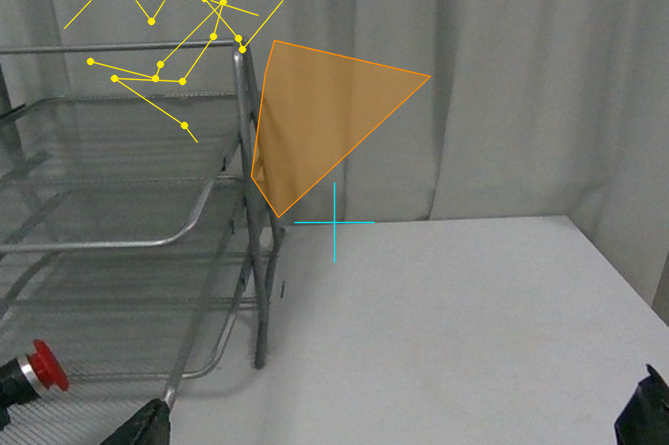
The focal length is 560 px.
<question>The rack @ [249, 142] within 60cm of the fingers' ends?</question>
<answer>Yes.</answer>
